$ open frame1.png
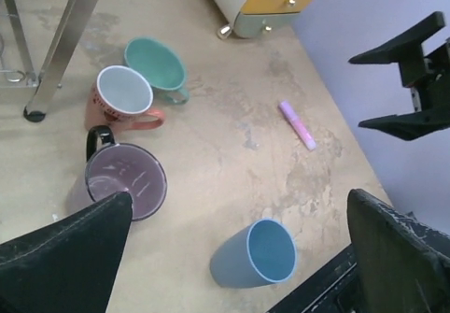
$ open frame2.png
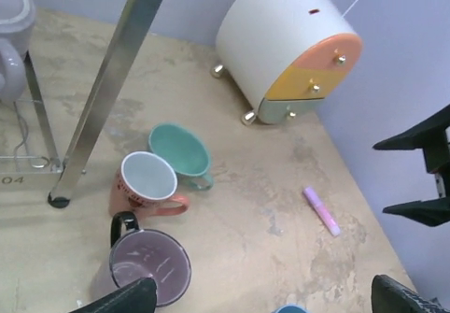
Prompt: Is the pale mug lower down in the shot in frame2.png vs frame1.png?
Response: Yes.

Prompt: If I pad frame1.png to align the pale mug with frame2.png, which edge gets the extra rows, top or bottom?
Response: Top.

